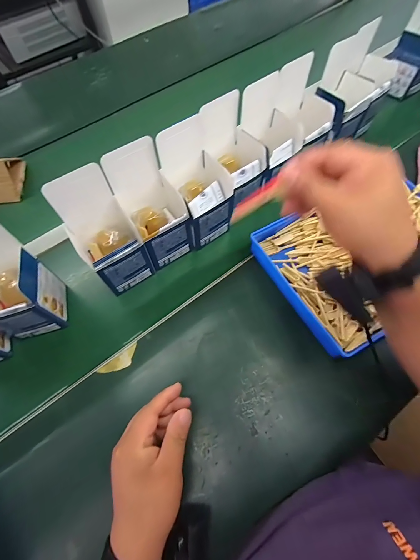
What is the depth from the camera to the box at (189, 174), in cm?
43.1
